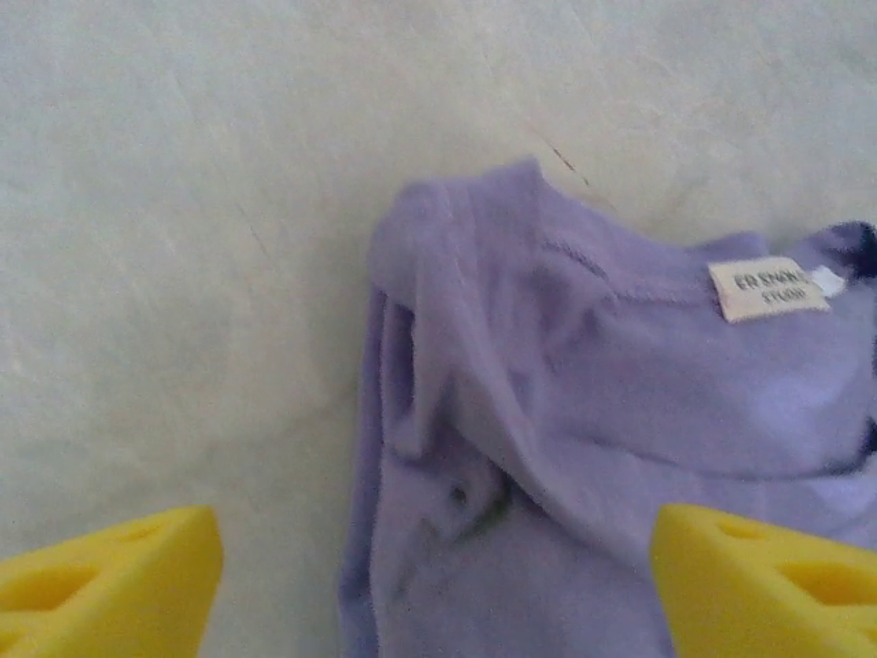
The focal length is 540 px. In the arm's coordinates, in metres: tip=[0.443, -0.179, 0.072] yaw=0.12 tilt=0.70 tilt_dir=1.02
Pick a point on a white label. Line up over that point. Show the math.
White label: at (770, 288)
Going straight down, the gripper lands at: (386, 506)
Offset right in the picture: about 0.106 m
Offset up in the picture: about 0.050 m
Picture right, in the arm's axes = (cos(yaw), sin(yaw)) = (cos(0.12), sin(0.12)) = (0.993, 0.120)
Picture up, in the arm's axes = (-sin(yaw), cos(yaw)) = (-0.120, 0.993)
Move = offset right * picture right + offset up * picture up = 0.106 * (0.993, 0.120) + 0.050 * (-0.120, 0.993) = (0.099, 0.062) m
Target = tip + move = (0.443, -0.179) + (0.099, 0.062) = (0.542, -0.117) m
Distance to move = sqrt(0.099^2 + 0.062^2) = 0.117 m
Lined up already (within 0.02 m)? 0.117 >= 0.02, so no
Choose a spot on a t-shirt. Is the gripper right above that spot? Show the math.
T-shirt: at (576, 413)
Going straight down, the gripper lands at: (386, 506)
Offset right in the picture: about 0.044 m
Offset up in the picture: about 0.018 m
Picture right, in the arm's axes = (cos(yaw), sin(yaw)) = (cos(0.12), sin(0.12)) = (0.993, 0.120)
Picture up, in the arm's axes = (-sin(yaw), cos(yaw)) = (-0.120, 0.993)
Move = offset right * picture right + offset up * picture up = 0.044 * (0.993, 0.120) + 0.018 * (-0.120, 0.993) = (0.042, 0.023) m
Target = tip + move = (0.443, -0.179) + (0.042, 0.023) = (0.485, -0.156) m
Distance to move = sqrt(0.042^2 + 0.023^2) = 0.048 m
Lined up (within 0.02 m)? 0.048 >= 0.02, so no
